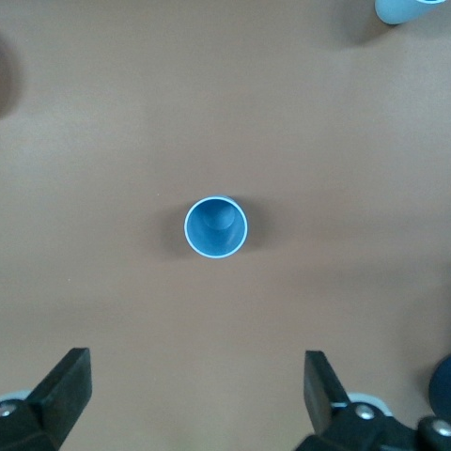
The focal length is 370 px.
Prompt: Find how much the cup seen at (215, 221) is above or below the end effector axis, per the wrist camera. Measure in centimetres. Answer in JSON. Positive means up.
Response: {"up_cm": 2}

